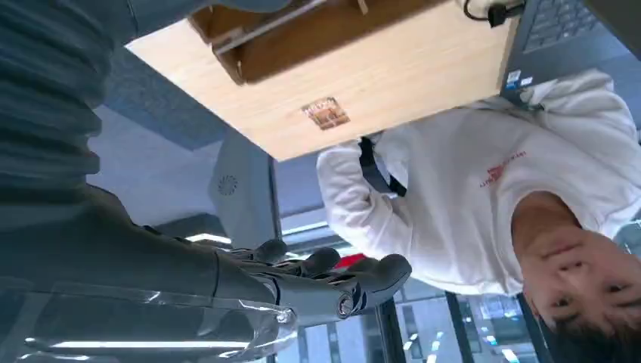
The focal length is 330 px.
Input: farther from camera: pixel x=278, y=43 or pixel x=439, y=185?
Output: pixel x=439, y=185
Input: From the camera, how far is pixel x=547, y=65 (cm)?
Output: 47.6 centimetres
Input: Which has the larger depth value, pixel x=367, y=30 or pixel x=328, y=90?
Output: pixel x=328, y=90
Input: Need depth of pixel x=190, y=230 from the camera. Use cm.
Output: 329.0 centimetres
